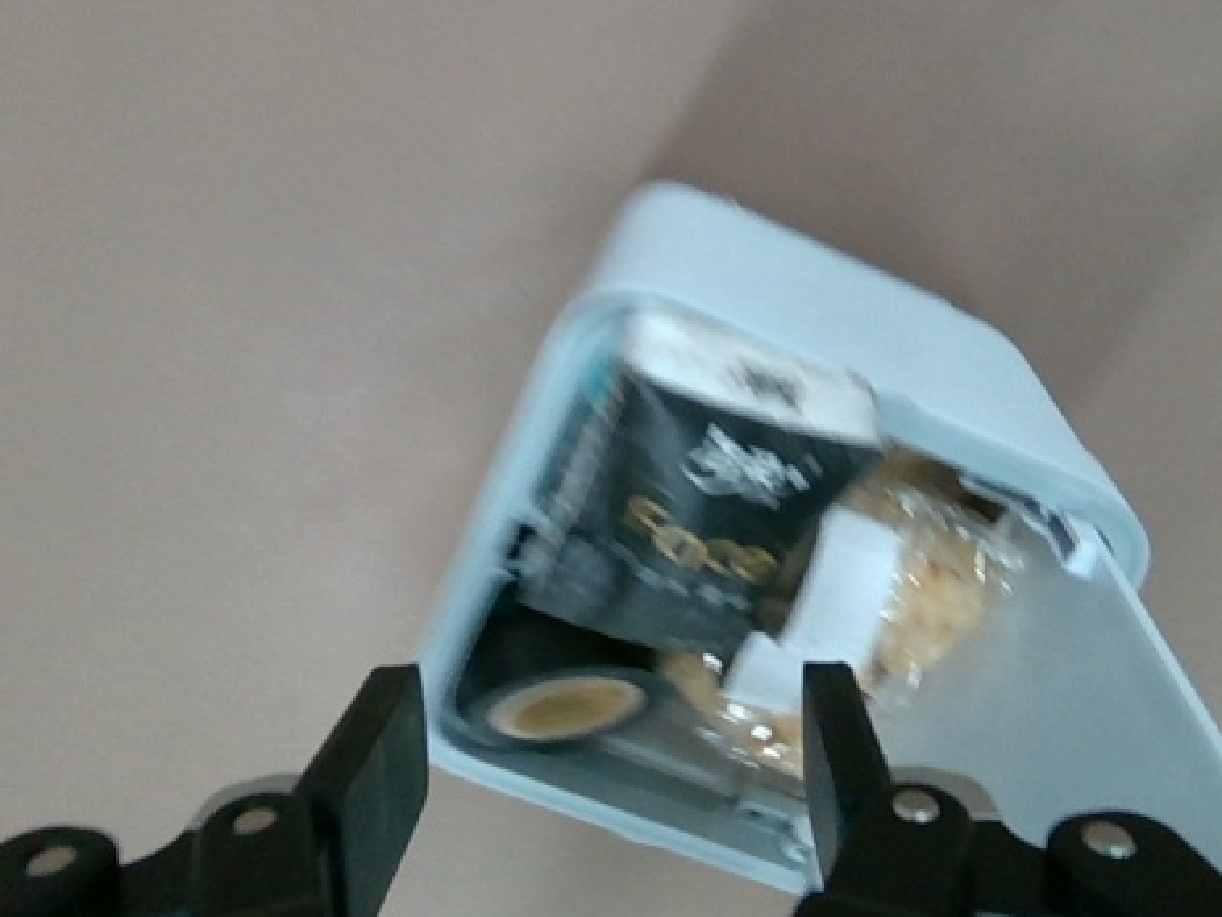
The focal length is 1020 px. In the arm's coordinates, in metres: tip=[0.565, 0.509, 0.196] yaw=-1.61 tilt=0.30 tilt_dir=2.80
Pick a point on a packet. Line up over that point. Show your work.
Packet: pixel (699, 504)
Going straight down, the gripper lands at: (645, 531)
Offset right in the image ≈ 0.011 m
Offset up in the image ≈ 0.006 m
Image right, in the arm's axes = (cos(yaw), sin(yaw)) = (cos(-1.61), sin(-1.61)) = (-0.039, -0.999)
Image up, in the arm's axes = (-sin(yaw), cos(yaw)) = (0.999, -0.039)
Move = offset right × image right + offset up × image up = 0.011 × (-0.039, -0.999) + 0.006 × (0.999, -0.039) = (0.006, -0.011) m
Target = tip + move = (0.565, 0.509) + (0.006, -0.011) = (0.571, 0.498) m
Distance to move = √(0.006² + (-0.011)²) = 0.013 m
Lined up before moving (within 0.02 m)? 0.013 < 0.02, so yes
